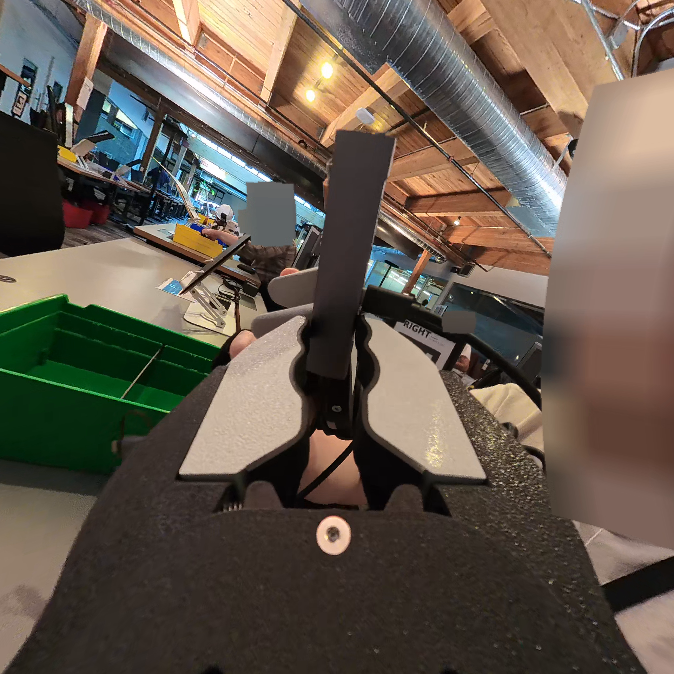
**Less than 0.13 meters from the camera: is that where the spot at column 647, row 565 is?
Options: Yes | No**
No

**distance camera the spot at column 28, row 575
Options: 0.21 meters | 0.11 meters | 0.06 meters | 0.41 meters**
0.21 meters

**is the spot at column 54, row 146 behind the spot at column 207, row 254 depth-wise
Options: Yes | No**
No

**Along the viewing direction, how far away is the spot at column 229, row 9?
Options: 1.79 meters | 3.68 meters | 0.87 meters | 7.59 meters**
3.68 meters

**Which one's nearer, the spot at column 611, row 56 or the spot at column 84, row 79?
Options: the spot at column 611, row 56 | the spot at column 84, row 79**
the spot at column 611, row 56

